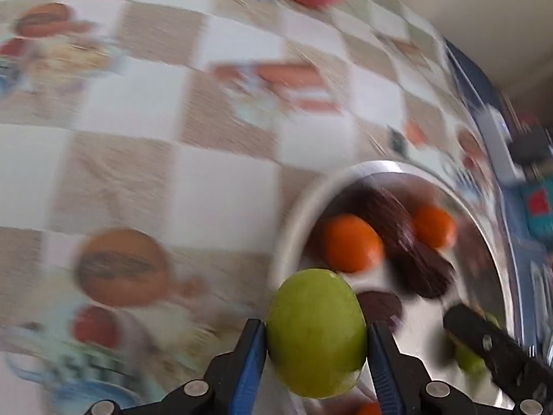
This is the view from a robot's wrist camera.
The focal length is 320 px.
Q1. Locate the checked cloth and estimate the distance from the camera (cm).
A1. 47,168, 12.5 cm

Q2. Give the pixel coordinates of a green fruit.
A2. 317,333

